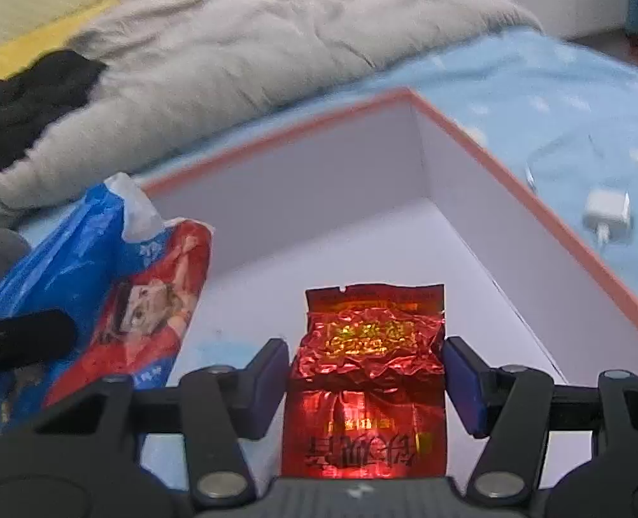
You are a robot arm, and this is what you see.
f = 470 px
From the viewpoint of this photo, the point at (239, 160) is 38 centimeters away.
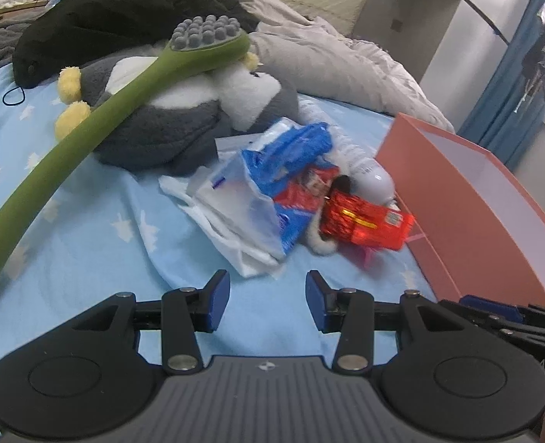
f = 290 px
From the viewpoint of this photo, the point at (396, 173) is 38 centimeters away.
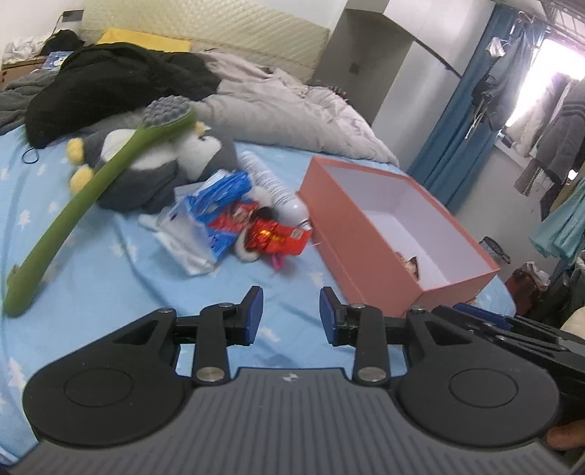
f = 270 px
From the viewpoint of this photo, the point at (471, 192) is 211 centimeters away.
